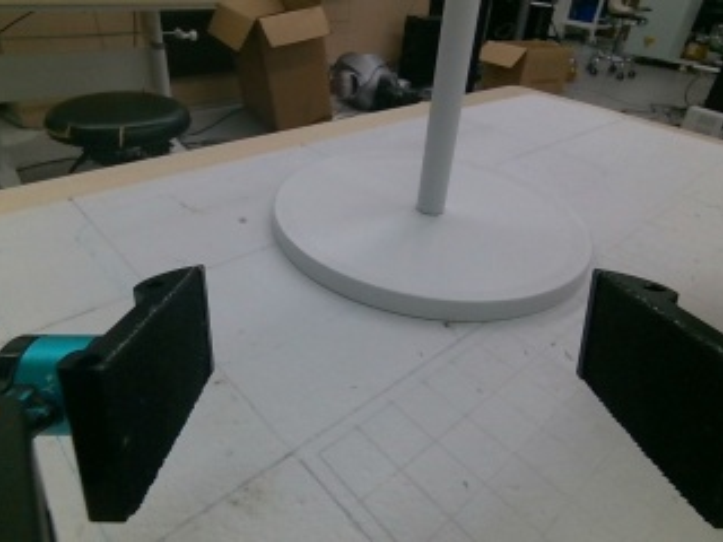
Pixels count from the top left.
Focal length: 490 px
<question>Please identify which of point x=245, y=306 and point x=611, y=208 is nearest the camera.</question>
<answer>It's point x=245, y=306.</answer>
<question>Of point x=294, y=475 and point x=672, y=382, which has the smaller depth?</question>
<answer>Point x=672, y=382 is closer to the camera.</answer>
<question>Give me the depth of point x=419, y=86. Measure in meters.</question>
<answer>The depth is 2.883 m.</answer>
